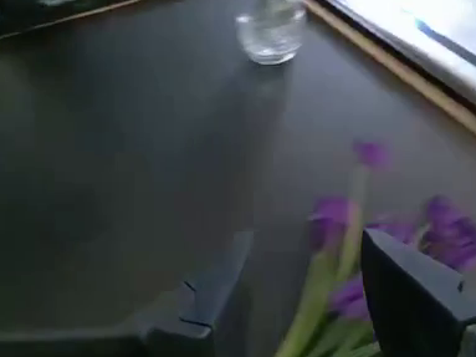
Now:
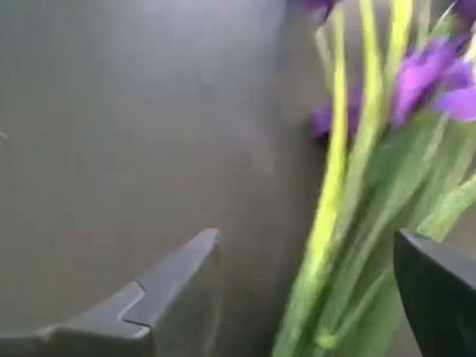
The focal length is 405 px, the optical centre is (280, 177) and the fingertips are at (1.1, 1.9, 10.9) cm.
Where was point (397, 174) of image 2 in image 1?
[325, 334]
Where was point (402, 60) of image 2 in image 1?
[342, 281]
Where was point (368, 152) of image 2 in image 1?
[314, 320]
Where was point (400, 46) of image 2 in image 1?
[345, 274]
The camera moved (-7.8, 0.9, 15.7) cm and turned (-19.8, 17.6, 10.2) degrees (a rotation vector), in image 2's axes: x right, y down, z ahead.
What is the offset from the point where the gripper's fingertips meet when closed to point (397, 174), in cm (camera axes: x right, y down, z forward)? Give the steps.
Same point in image 1: (325, 334)
Lens distortion: small
With the camera's turn undone = (325, 334) rotated by (19.8, -17.6, -10.2) degrees = (214, 188)
Parallax in x = 214 - 397 = -183 px
Pixels from centre = 214 - 280 = -66 px
Depth = (focal length × move right - pixels from centre × move ahead) / parallax = (405 × (-7.8) - (-66) × 15.7) / (-183) = (-3159 - (-1036.2)) / (-183) = -2122.8 / (-183) = 11.6 cm
Right of the camera = (x - centre x) × depth / focal length = (397 - 280) × 11.6 / 405 = 3.4 cm
Down from the camera = (y - centre y) × depth / focal length = (174 - 177) × 11.6 / 405 = -0.1 cm
From the fingertips = (right, down, depth) - fingertips = (3.4, -0.1, 11.6) - (1.1, 1.9, 10.9) = (2.3, -2.0, 0.7) cm
If I closed now, would that point be between the fingertips? maybe
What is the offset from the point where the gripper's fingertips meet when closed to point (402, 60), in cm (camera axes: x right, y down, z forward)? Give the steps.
Same point in image 1: (342, 281)
Lens distortion: small
With the camera's turn undone = (342, 281) rotated by (19.8, -17.6, -10.2) degrees = (221, 137)
Parallax in x = 221 - 402 = -181 px
Pixels from centre = 221 - 280 = -59 px
Depth = (focal length × move right - pixels from centre × move ahead) / parallax = (405 × (-7.8) - (-59) × 15.7) / (-181) = (-3159 - (-926.3)) / (-181) = -2232.7 / (-181) = 12.3 cm
Right of the camera = (x - centre x) × depth / focal length = (402 - 280) × 12.3 / 405 = 3.7 cm
Down from the camera = (y - centre y) × depth / focal length = (60 - 177) × 12.3 / 405 = -3.6 cm
From the fingertips = (right, down, depth) - fingertips = (3.7, -3.6, 12.3) - (1.1, 1.9, 10.9) = (2.6, -5.5, 1.4) cm
If I closed now, would that point be between the fingertips? no
